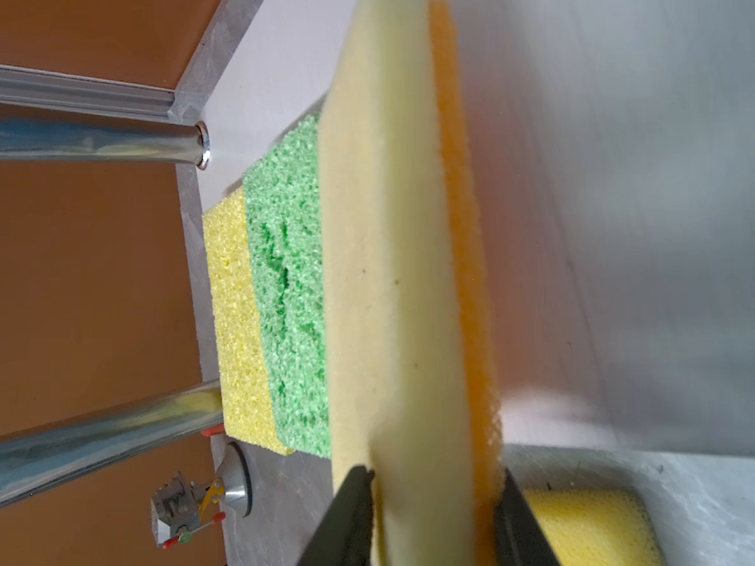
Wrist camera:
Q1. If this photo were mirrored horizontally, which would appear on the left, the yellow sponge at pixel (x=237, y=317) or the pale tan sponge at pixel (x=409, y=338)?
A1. The pale tan sponge.

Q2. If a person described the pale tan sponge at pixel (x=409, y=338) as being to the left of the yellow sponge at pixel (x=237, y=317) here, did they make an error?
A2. Yes.

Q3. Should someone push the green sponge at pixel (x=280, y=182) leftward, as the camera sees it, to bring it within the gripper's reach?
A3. No.

